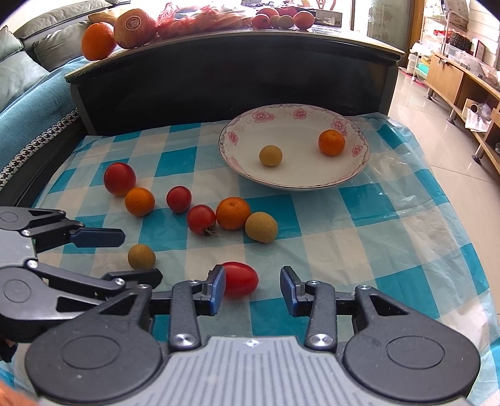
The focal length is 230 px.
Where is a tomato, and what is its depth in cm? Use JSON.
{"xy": [239, 279], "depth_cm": 17.2}
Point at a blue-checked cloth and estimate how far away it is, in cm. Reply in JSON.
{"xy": [344, 219], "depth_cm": 22.4}
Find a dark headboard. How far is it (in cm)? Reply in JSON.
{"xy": [219, 78], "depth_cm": 31.6}
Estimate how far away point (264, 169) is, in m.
0.269
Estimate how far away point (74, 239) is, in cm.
15.4
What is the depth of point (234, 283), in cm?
17.2
